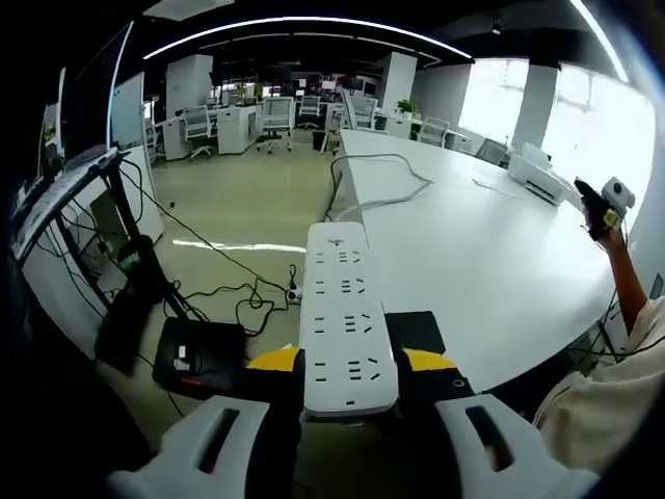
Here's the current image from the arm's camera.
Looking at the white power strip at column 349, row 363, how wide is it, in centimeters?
around 7.2 cm
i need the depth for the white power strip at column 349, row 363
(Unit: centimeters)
around 14.8 cm
